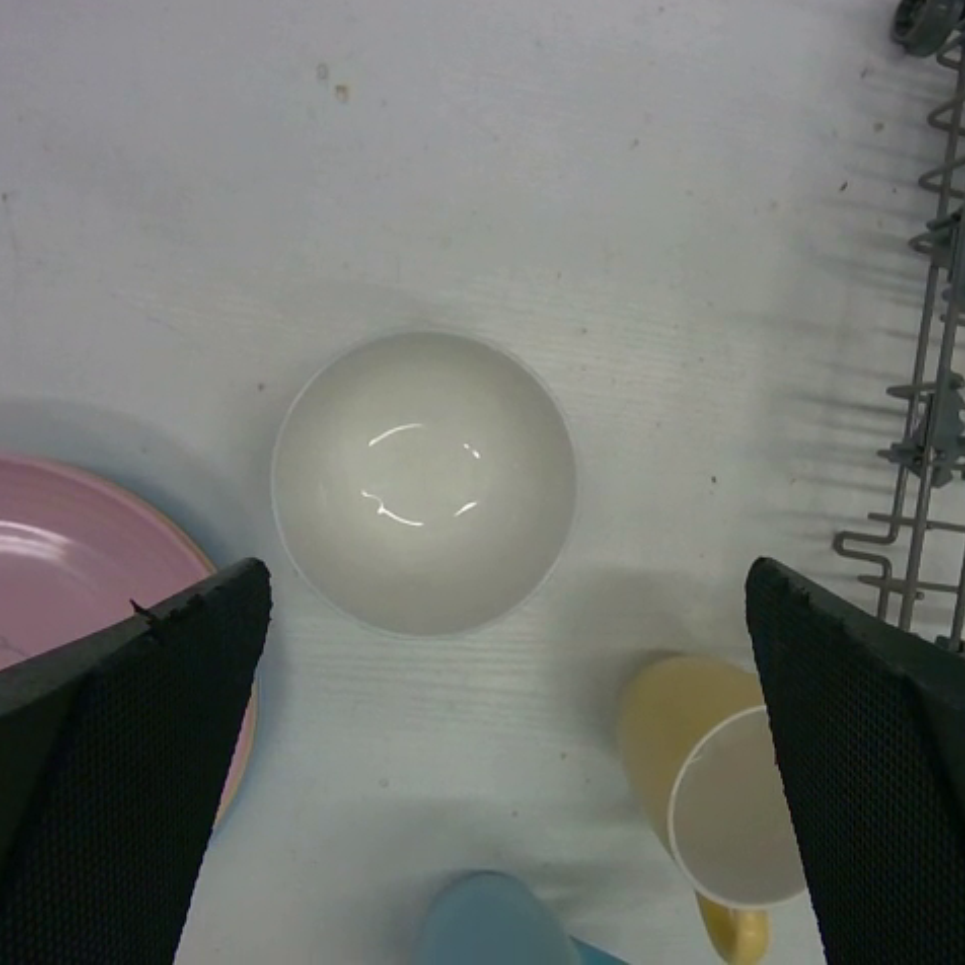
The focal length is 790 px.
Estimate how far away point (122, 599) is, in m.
0.33
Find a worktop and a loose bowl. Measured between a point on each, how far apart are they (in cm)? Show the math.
Worktop: pixel (548, 175), depth ≈ 35.8 cm
Loose bowl: pixel (424, 483), depth ≈ 35.7 cm
Offset across the image ≈ 15.1 cm
Depth offset = 35.8 - 35.7 = 0.1 cm
Total distance = sqrt(offset across the image^2 + depth offset^2) = sqrt(15.1^2 + 0.1^2) = 15.1 cm
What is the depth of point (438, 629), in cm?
31.5
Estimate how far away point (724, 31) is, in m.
0.37
